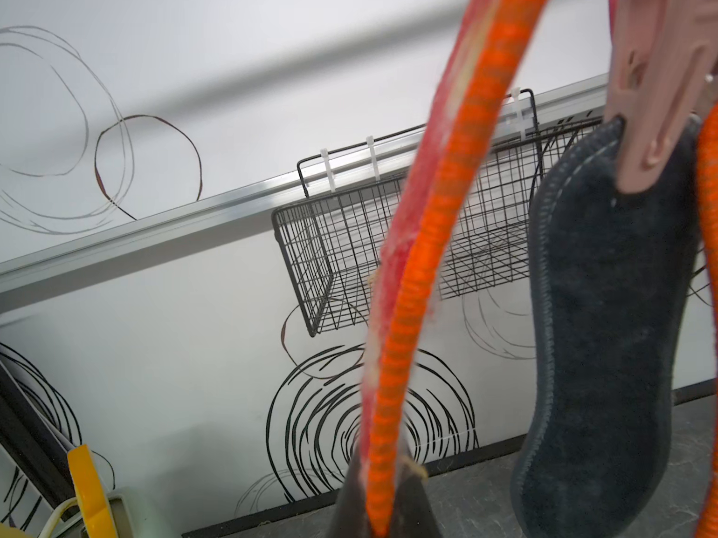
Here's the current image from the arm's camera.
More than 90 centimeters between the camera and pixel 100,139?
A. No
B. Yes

A

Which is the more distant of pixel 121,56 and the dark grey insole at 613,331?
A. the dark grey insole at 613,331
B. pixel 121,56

B

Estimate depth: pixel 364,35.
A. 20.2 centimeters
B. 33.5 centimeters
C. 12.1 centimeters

B

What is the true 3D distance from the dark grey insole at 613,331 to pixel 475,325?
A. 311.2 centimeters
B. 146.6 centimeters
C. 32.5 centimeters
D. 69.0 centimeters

C

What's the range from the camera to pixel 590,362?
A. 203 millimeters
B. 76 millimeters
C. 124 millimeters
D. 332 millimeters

C

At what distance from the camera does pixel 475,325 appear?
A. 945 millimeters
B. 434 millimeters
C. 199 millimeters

B

